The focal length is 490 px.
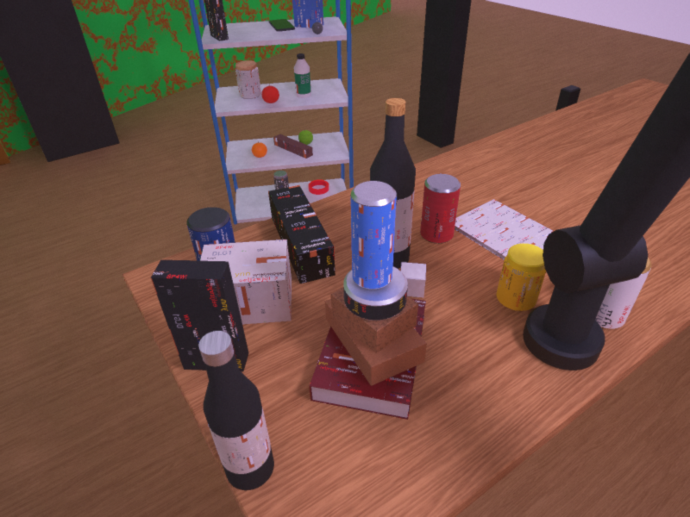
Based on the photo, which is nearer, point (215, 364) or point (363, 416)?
point (215, 364)

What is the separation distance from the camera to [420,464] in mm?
608

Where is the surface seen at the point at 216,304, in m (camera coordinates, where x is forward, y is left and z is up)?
(0.640, 0.168, -0.060)

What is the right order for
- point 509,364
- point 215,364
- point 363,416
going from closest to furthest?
1. point 215,364
2. point 363,416
3. point 509,364

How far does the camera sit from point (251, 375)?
721 mm

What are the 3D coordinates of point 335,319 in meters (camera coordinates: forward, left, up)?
(0.716, 0.014, -0.089)

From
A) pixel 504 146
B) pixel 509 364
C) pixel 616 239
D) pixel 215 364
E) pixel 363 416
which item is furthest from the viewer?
pixel 504 146

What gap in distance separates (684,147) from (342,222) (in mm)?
646

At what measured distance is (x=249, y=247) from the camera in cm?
81.3

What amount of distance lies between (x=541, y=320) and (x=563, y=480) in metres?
0.721

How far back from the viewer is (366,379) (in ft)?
2.189

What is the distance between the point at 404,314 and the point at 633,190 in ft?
0.988

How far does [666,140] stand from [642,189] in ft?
0.199

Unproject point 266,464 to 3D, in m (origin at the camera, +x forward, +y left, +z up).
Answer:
(0.581, 0.093, -0.245)

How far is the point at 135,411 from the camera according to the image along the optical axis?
4.668ft

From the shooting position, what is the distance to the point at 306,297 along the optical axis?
848mm

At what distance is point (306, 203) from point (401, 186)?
0.234m

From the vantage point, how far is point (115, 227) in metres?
2.158

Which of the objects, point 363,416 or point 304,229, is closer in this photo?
point 363,416

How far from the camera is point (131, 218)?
2213 mm

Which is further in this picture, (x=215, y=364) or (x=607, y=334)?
(x=607, y=334)

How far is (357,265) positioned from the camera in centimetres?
61.5

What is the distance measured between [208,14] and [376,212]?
1.507 m
